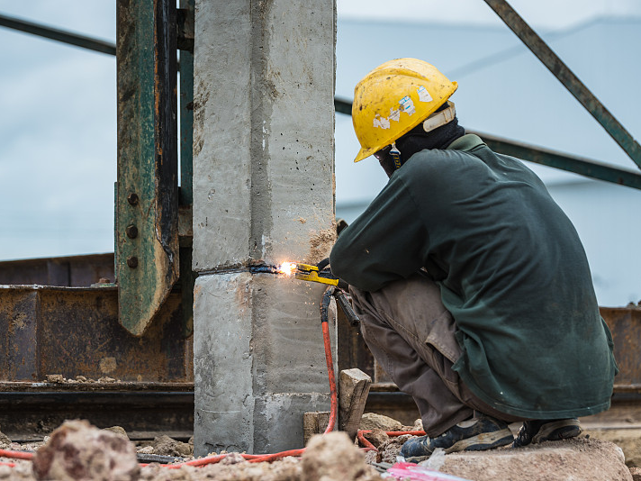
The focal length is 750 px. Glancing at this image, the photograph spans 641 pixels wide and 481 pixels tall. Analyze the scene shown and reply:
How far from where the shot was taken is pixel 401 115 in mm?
3164

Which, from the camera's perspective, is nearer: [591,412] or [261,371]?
[591,412]

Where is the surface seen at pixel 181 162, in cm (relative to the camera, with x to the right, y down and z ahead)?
(-86, -48, 465)

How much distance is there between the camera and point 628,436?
5704 mm

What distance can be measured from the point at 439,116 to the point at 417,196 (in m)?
0.52

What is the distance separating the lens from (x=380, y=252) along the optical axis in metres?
2.95

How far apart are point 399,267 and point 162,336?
6.89ft

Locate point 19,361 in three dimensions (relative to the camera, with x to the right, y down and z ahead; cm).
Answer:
(-177, 71, 440)

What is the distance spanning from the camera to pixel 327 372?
3.69m

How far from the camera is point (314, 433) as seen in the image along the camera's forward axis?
352 cm

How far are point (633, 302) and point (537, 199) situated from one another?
439cm

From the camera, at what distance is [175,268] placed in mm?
4192

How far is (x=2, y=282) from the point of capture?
24.5ft

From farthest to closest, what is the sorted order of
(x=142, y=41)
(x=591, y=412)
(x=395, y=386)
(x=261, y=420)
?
(x=395, y=386) → (x=142, y=41) → (x=261, y=420) → (x=591, y=412)

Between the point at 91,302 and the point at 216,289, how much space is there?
4.16 feet

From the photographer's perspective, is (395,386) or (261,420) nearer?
(261,420)

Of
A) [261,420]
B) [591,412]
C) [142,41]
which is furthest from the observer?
[142,41]

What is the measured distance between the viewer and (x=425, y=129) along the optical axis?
316cm

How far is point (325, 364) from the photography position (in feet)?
12.1

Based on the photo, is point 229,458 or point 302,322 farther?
point 302,322

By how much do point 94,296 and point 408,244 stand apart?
2.40 metres

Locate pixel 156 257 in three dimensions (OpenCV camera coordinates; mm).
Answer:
(-918, 93, 4193)

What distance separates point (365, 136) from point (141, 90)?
5.46 ft
